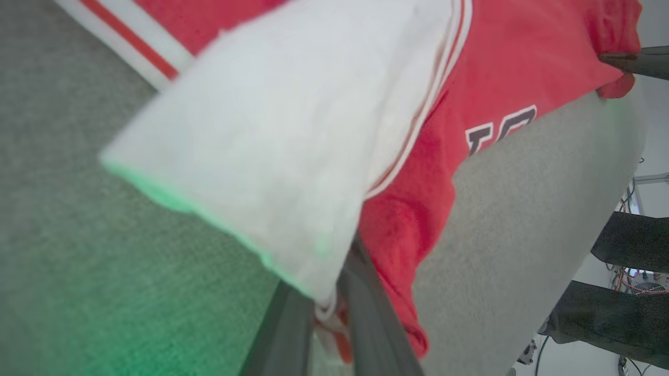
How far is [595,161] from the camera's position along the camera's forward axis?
0.197m

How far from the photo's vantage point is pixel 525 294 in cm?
15.2

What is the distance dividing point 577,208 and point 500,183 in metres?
0.100

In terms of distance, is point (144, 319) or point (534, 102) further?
point (534, 102)

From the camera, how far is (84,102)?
0.225ft

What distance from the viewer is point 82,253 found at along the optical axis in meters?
0.066

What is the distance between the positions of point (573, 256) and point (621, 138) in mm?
139

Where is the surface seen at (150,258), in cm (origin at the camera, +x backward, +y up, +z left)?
(-7.2, -2.4, 5.3)

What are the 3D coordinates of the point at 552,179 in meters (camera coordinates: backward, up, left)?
(-0.164, -0.002, -0.143)

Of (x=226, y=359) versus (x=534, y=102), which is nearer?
(x=226, y=359)

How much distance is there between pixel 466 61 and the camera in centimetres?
13.3

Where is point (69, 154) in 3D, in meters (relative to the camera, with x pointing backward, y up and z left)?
(-0.066, 0.006, 0.072)

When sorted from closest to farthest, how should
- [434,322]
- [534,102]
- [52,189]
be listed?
1. [52,189]
2. [434,322]
3. [534,102]

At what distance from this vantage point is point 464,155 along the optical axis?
0.417 ft

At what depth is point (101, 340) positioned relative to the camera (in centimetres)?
6.6

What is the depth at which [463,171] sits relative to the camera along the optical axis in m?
0.128

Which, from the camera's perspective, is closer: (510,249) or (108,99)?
(108,99)

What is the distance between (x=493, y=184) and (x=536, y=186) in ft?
0.143

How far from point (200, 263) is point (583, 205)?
25.3 cm

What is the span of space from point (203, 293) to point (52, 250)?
40 mm

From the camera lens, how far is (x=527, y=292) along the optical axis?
15.3 centimetres

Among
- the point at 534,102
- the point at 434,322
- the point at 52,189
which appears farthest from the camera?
the point at 534,102

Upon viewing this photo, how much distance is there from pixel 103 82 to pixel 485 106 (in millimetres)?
163
